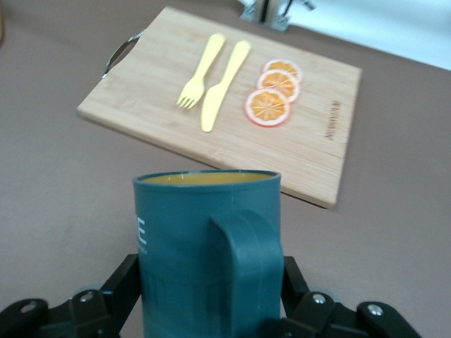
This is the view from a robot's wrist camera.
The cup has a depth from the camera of 9.9cm.
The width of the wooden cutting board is 32.1cm.
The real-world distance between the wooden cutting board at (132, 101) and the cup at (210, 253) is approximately 29.7cm.
